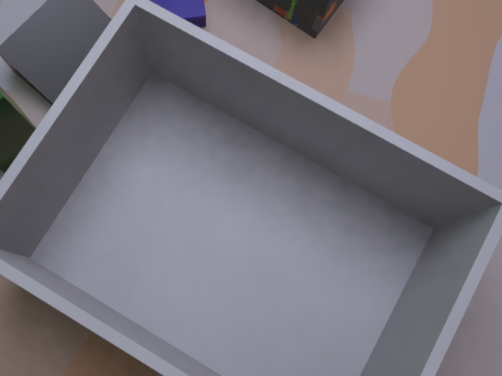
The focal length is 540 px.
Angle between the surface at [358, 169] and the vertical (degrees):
0
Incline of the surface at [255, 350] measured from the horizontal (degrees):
0
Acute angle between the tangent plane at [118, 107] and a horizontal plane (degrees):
90
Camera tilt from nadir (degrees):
13
